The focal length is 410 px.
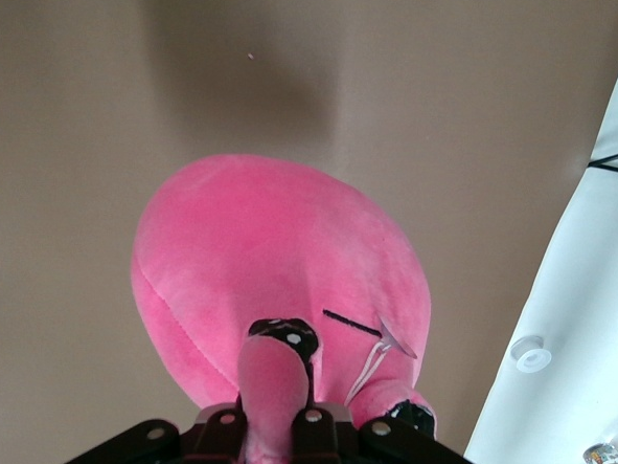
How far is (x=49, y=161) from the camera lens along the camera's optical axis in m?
0.46

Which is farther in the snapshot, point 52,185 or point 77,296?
point 77,296

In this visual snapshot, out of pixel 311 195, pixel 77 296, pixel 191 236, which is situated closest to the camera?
pixel 191 236

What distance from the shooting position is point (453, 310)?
62.3 cm

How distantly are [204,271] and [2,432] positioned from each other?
0.73 meters

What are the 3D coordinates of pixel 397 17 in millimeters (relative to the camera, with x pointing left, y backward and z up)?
(-93, -423, 224)

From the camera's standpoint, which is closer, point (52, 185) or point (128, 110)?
point (128, 110)

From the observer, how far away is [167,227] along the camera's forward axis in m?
0.21

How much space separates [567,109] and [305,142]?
0.32 m

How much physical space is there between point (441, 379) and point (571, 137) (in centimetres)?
43.1

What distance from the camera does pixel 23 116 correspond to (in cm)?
43.7

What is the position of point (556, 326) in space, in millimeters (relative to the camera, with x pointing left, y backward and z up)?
(-409, -662, -155)

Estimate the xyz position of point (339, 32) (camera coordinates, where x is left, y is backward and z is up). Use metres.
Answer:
(-0.032, -0.426, 0.209)

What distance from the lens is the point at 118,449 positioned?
0.10 meters

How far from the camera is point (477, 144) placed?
1.631ft

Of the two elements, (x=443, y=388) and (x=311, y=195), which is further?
(x=443, y=388)

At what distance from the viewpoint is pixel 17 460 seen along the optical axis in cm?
70.2

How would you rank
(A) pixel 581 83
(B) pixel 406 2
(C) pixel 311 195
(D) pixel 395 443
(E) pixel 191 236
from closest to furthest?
(D) pixel 395 443
(E) pixel 191 236
(C) pixel 311 195
(B) pixel 406 2
(A) pixel 581 83

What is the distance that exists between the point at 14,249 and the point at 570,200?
2.418ft

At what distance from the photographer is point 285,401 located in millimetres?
118

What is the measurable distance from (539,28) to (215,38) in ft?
1.14

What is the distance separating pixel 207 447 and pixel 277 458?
0.062ft

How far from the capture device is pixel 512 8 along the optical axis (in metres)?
0.43
